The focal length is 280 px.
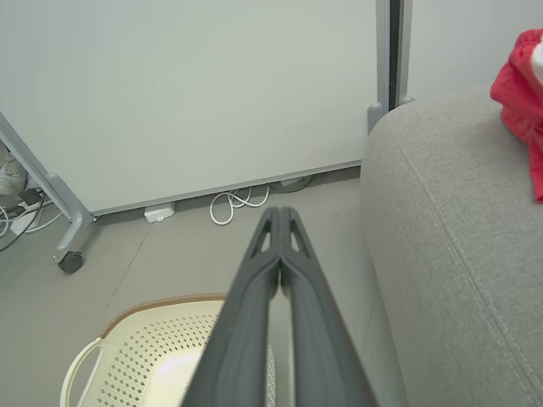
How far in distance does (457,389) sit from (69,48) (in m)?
0.860

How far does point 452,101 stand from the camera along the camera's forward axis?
38.0 cm

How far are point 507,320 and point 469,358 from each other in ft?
0.122

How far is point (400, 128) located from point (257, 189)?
1.934 ft

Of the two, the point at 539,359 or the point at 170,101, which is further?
the point at 170,101

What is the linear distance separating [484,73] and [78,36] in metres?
0.924

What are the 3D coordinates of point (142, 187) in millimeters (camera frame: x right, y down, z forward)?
(-390, -47, 854)

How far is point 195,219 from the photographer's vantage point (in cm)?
88.6

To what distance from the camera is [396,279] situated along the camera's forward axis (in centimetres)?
31.2

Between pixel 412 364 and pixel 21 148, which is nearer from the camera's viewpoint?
pixel 412 364

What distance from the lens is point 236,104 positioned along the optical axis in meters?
0.690

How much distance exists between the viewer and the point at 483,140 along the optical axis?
0.288 m

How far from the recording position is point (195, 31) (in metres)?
0.590

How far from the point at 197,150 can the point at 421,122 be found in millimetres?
575

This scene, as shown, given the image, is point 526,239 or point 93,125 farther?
point 93,125

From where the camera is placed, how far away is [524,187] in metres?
0.225

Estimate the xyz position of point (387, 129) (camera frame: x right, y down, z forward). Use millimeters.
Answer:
(174, -111, 411)

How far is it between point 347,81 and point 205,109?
0.352 meters

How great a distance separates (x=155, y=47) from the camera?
2.000ft

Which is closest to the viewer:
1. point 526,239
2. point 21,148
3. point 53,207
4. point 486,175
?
point 526,239

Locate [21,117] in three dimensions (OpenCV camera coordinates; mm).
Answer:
(-643, -222, 713)

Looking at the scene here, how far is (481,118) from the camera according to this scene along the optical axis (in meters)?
0.317

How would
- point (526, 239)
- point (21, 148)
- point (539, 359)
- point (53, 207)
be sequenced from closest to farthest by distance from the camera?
1. point (539, 359)
2. point (526, 239)
3. point (21, 148)
4. point (53, 207)
